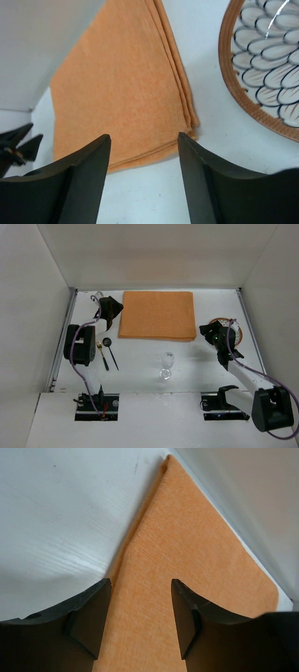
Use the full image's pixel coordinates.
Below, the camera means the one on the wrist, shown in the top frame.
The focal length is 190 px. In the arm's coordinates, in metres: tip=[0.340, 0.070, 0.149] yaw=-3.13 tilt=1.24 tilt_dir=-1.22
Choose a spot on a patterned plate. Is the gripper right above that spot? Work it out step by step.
Patterned plate: pixel (266, 65)
Going straight down, the gripper lands at: (213, 143)
Offset right in the image ~ 0.073 m
Offset up in the image ~ 0.075 m
Image right, in the arm's axes = (cos(yaw), sin(yaw)) = (cos(-3.13), sin(-3.13)) = (-1.000, -0.012)
Image up, in the arm's axes = (-sin(yaw), cos(yaw)) = (0.012, -1.000)
Move = offset right * image right + offset up * image up = 0.073 * (-1.000, -0.012) + 0.075 * (0.012, -1.000) = (-0.072, -0.076) m
New position = tip + move = (0.340, 0.070) + (-0.072, -0.076) = (0.268, -0.006) m
Length of the move = sqrt((-0.072)**2 + (-0.076)**2) = 0.105 m
Lined up (within 0.02 m)? 0.105 >= 0.02, so no
